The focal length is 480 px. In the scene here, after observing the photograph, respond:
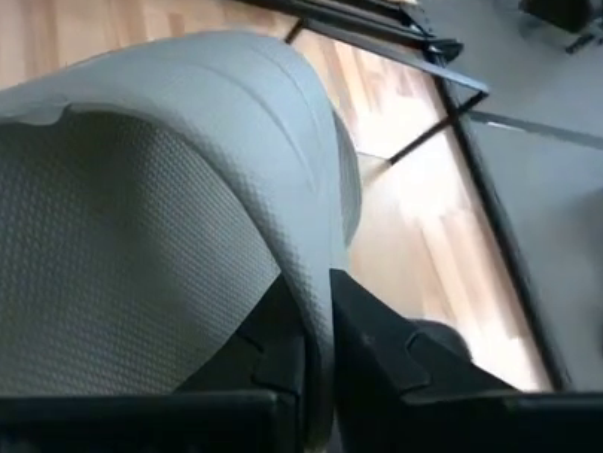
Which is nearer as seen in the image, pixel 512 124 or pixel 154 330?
pixel 154 330

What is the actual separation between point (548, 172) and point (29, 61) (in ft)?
9.701

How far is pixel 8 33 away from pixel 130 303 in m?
0.399

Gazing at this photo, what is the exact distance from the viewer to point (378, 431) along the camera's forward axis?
7.0cm

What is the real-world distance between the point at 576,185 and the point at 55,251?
3.317 m

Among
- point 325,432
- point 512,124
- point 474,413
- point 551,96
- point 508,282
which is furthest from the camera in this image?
point 551,96

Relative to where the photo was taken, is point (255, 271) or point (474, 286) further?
point (474, 286)

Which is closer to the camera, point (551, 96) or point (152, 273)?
point (152, 273)

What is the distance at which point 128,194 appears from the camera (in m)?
0.140

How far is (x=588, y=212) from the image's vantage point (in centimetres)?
290.4

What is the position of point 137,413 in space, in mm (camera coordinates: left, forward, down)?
(12, 35, 14)

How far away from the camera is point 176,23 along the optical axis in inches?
20.76

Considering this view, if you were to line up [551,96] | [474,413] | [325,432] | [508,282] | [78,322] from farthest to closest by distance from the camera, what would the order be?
1. [551,96]
2. [508,282]
3. [78,322]
4. [325,432]
5. [474,413]

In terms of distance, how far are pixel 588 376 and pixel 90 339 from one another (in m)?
2.648

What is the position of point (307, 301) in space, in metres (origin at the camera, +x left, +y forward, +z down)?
(-0.001, 0.081, 0.012)

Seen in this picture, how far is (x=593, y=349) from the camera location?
7.809ft

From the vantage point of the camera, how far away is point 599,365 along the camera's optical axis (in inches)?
92.98

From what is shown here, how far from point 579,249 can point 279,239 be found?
3.006 metres

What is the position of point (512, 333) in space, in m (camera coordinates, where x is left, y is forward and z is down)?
(-0.261, 0.617, 0.132)

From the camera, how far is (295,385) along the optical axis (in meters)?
0.061

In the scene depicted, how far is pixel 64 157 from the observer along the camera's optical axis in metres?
0.126

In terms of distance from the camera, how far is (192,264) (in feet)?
0.487

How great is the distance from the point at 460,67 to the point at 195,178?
297.1 cm
